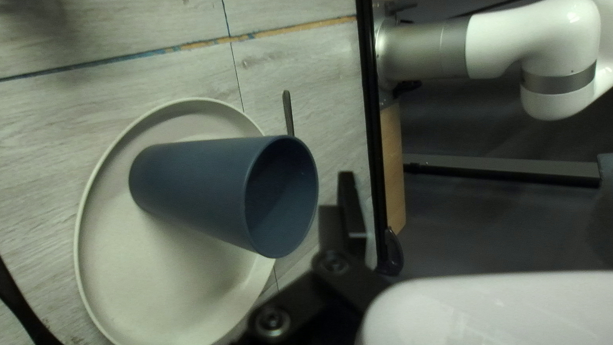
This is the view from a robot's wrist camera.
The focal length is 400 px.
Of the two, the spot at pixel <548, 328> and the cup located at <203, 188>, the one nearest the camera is the spot at pixel <548, 328>.
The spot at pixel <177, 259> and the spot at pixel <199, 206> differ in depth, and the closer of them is the spot at pixel <199, 206>.
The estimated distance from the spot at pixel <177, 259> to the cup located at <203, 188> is 0.146 m.
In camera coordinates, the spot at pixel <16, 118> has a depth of 0.281 m.
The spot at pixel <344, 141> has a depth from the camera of 0.661 m.
